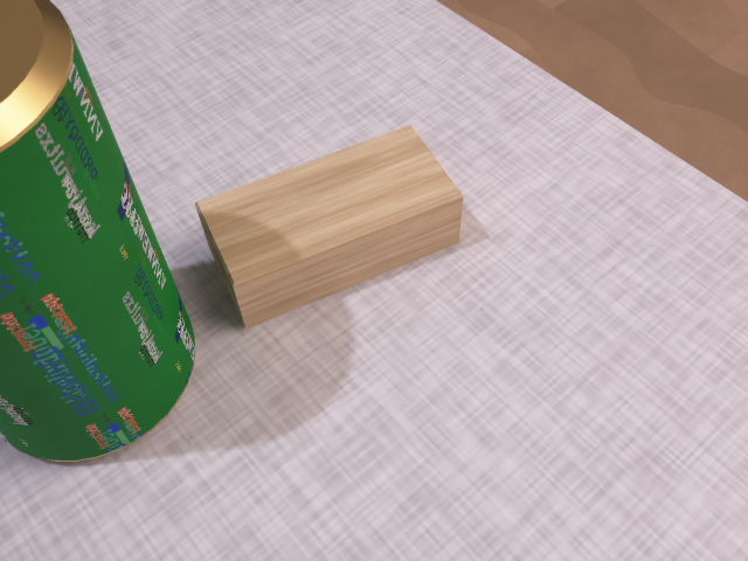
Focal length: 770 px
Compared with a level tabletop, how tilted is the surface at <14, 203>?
90°
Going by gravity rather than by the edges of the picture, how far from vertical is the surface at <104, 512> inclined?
90°
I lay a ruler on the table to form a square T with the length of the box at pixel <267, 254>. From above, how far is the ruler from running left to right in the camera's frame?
67°
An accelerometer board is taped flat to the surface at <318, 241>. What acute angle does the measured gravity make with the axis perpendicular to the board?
0°
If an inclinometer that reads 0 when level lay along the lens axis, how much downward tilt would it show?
55°
